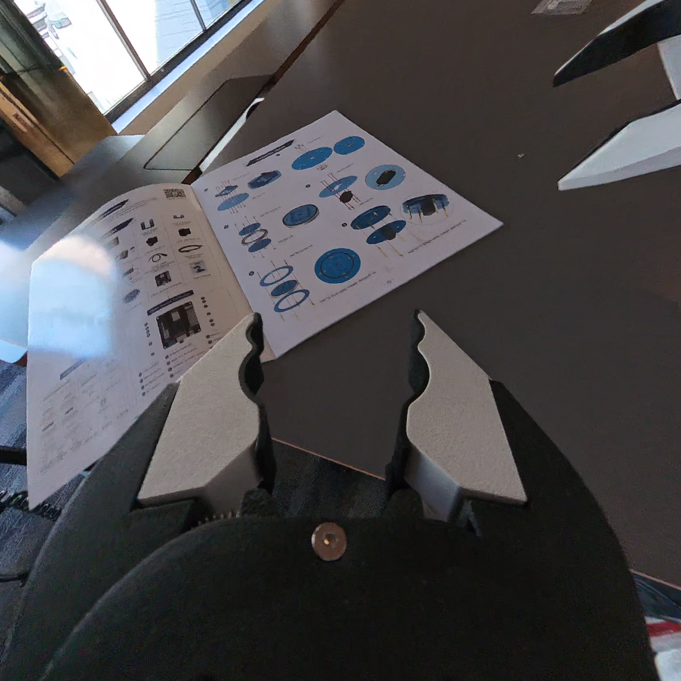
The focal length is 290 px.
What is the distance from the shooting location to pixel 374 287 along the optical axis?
22.7 centimetres

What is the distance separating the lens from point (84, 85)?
2.682m

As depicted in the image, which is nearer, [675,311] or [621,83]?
[675,311]

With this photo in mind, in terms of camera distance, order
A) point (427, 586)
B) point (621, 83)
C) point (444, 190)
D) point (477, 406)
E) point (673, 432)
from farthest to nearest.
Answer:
point (621, 83)
point (444, 190)
point (673, 432)
point (477, 406)
point (427, 586)

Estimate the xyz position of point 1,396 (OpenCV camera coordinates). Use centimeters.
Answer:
(-215.2, 35.4, 183.3)

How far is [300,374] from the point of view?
0.669 feet

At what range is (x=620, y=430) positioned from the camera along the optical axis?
15.4cm

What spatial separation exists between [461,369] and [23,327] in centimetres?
40.1

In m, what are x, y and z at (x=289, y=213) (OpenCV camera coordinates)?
(-0.051, -0.128, 0.290)

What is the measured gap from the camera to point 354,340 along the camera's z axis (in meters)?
0.209

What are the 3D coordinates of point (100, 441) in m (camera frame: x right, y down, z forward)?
(-0.166, 0.069, 0.201)

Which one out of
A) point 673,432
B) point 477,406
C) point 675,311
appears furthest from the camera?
point 675,311

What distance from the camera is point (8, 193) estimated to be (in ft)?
4.744

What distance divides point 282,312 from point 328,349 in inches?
2.06

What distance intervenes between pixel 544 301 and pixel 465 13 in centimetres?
53.2

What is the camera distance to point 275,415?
0.193 m

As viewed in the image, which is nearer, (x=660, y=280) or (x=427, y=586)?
(x=427, y=586)

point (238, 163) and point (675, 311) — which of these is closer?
point (675, 311)

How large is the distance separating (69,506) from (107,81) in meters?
4.419

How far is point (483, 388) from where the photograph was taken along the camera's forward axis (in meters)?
0.087

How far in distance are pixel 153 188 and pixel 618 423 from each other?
1.491 feet

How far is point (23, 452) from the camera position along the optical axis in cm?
121.3
